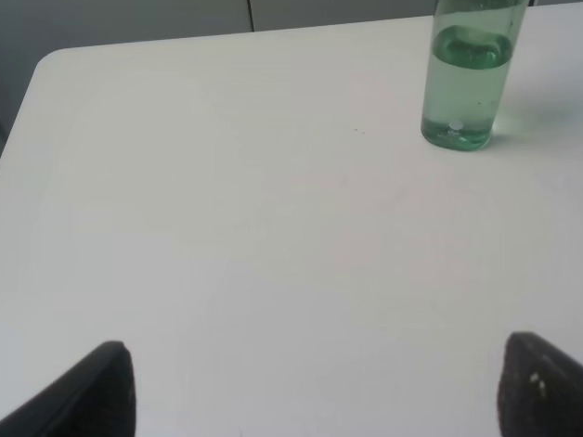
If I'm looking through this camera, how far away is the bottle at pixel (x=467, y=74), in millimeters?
467 mm
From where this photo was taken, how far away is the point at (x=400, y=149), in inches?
21.0 in
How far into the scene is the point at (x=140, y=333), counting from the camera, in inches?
16.7 in
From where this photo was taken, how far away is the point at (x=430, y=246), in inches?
18.2 in
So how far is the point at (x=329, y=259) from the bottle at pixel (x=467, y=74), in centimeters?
19.0 cm
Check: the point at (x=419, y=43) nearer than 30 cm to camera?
No
